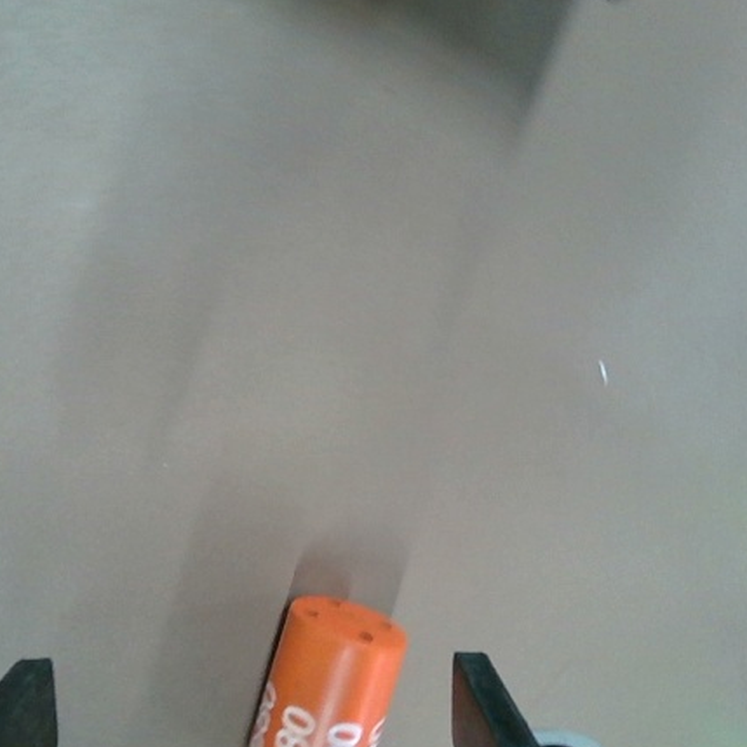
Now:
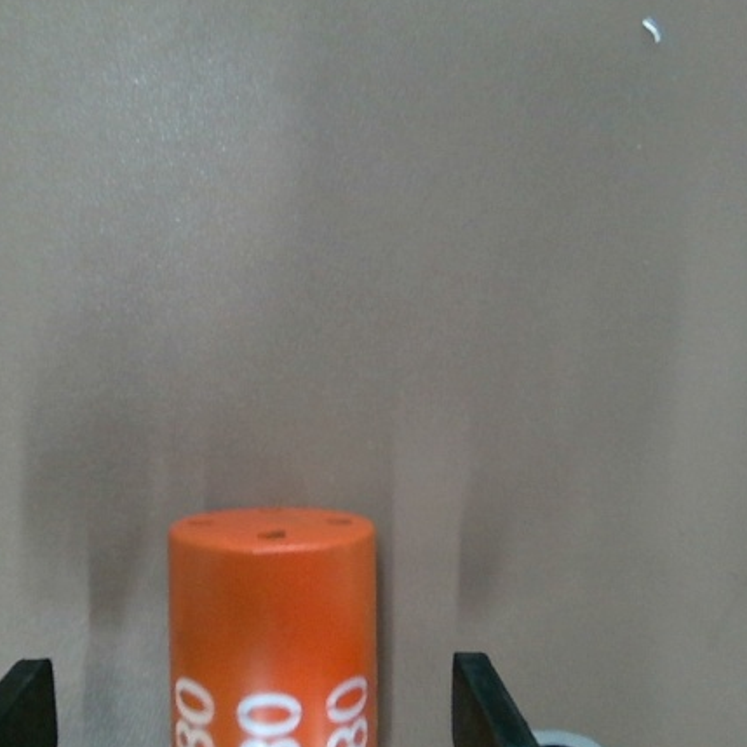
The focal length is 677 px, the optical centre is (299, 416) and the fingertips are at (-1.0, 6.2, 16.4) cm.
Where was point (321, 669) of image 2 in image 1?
[374, 712]
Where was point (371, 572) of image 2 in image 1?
[405, 659]
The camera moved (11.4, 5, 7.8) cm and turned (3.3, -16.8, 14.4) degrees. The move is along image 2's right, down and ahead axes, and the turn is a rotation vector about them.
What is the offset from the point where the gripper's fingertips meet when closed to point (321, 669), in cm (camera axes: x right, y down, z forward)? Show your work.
Match in image 1: (374, 712)
Lens distortion: small
Without the rotation = (374, 712) rotated by (-3.3, 16.8, -14.4) degrees = (681, 733)
Disparity in x = 681 - 321 = 360 px
Pixels from centre = 681 - 299 = 382 px
Depth = (focal length * move right - pixels from centre * move ahead) / disparity = (677 * 11.4 - 382 * 7.8) / 360 = (7717.8 - 2979.6) / 360 = 4738.2 / 360 = 13.2 cm
Right of the camera = (x - centre x) * depth / focal length = (321 - 299) * 13.2 / 677 = 0.4 cm
Down from the camera = (y - centre y) * depth / focal length = (669 - 416) * 13.2 / 677 = 4.9 cm
From the fingertips = (right, down, depth) - fingertips = (0.4, 4.9, 13.2) - (-1.0, 6.2, 16.4) = (1.4, -1.3, -3.2) cm
If I closed now, would that point be between the fingertips? maybe
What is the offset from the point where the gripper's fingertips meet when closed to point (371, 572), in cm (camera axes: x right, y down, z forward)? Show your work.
Match in image 1: (405, 659)
Lens distortion: small
Without the rotation = (405, 659) rotated by (-3.3, 16.8, -14.4) degrees = (702, 668)
Disparity in x = 702 - 371 = 331 px
Pixels from centre = 702 - 299 = 403 px
Depth = (focal length * move right - pixels from centre * move ahead) / disparity = (677 * 11.4 - 403 * 7.8) / 331 = (7717.8 - 3143.4) / 331 = 4574.4 / 331 = 13.8 cm
Right of the camera = (x - centre x) * depth / focal length = (371 - 299) * 13.8 / 677 = 1.5 cm
Down from the camera = (y - centre y) * depth / focal length = (572 - 416) * 13.8 / 677 = 3.2 cm
From the fingertips = (right, down, depth) - fingertips = (1.5, 3.2, 13.8) - (-1.0, 6.2, 16.4) = (2.5, -3.0, -2.6) cm
If I closed now, would that point be between the fingertips? no
